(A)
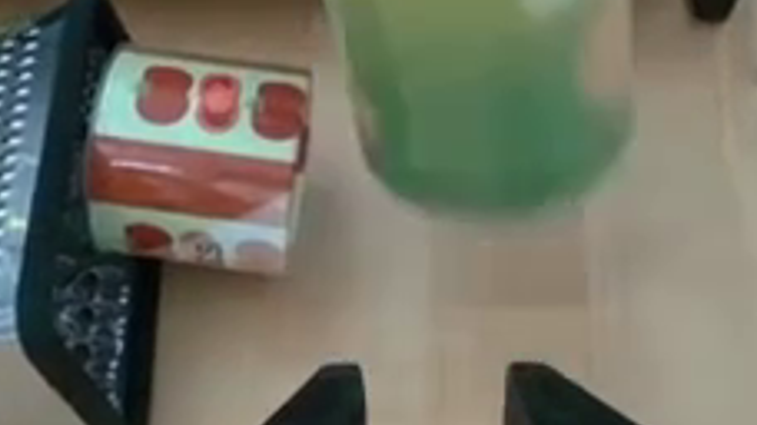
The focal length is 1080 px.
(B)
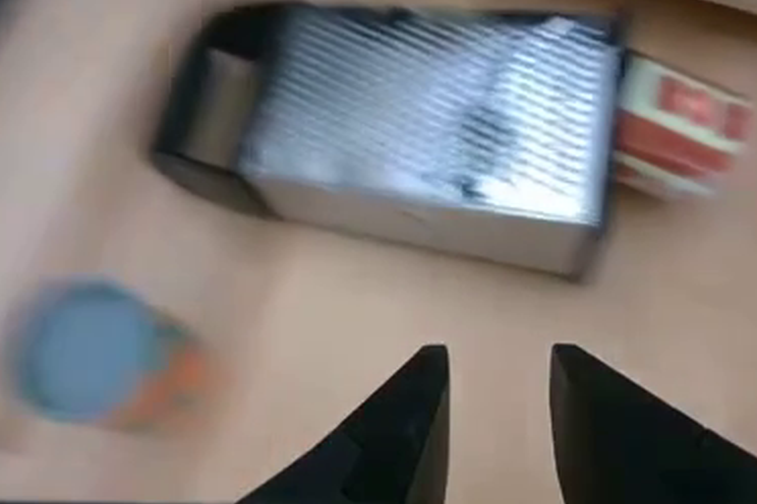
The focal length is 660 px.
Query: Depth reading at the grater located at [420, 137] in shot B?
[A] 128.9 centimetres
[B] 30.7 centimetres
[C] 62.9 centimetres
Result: B
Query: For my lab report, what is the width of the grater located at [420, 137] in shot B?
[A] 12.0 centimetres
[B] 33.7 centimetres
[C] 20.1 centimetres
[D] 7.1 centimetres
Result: A
